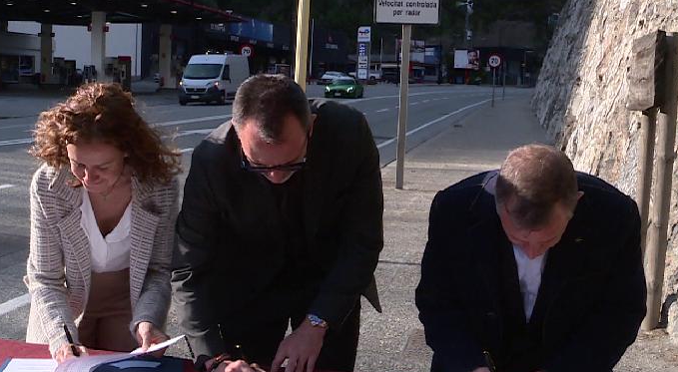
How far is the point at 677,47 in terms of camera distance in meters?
5.95

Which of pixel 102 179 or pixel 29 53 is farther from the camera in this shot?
pixel 29 53

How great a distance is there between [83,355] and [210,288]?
19.2 inches

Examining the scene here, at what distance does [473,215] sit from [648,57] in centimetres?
351

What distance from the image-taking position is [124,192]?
11.2 feet

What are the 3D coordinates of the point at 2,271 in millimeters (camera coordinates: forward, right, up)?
(7495, -2755, -703)

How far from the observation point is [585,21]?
21873mm

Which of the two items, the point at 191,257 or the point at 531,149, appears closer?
the point at 531,149

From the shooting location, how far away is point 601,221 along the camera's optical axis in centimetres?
288

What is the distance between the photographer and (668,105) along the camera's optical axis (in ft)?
19.7

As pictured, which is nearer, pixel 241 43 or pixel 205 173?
pixel 205 173

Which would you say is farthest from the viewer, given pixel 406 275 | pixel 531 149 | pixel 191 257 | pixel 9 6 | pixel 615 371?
pixel 9 6

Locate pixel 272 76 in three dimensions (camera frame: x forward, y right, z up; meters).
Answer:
(2.91, -0.21, 0.34)

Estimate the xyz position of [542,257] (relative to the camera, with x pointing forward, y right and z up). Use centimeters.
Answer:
(293, 63, -22)

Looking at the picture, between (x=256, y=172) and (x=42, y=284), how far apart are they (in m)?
0.96

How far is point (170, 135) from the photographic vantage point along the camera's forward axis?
11.9 ft

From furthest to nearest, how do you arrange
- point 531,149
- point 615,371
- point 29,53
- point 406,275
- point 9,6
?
point 29,53, point 9,6, point 406,275, point 615,371, point 531,149

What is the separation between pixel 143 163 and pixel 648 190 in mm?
4023

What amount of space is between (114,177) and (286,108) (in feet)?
2.62

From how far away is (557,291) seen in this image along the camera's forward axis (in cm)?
290

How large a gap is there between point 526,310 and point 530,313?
0.02 meters

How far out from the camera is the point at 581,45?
20.8 meters

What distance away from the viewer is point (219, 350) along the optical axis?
3066 mm
